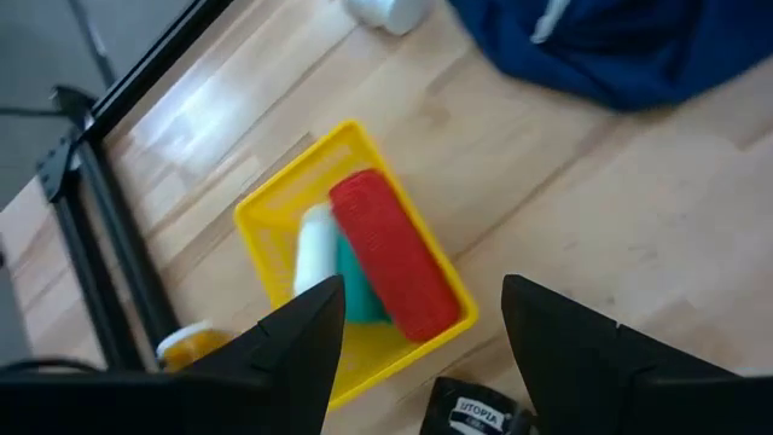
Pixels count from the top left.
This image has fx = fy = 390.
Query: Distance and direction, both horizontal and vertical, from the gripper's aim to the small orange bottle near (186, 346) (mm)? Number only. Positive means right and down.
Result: (-169, 139)
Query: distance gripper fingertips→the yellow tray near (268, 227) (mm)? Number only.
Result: 216
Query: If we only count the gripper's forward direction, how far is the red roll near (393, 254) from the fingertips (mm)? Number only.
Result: 107
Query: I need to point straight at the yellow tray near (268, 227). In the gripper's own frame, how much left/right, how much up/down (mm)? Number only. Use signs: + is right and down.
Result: (-104, 51)
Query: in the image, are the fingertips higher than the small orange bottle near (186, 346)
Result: yes
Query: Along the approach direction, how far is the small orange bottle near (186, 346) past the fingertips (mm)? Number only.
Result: 154
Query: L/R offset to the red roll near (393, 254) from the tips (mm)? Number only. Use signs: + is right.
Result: -9
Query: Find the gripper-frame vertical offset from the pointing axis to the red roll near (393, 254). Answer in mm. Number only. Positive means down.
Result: 38
